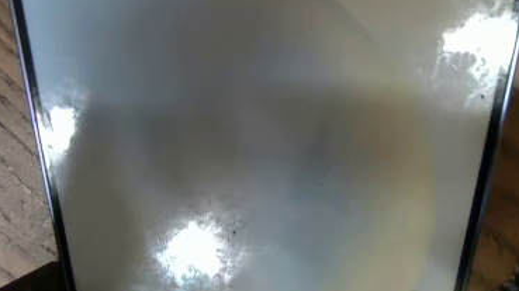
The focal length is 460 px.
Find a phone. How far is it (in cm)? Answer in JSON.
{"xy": [270, 16], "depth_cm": 7.3}
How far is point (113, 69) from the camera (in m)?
0.08
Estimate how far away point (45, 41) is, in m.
0.08
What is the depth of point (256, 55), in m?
0.08
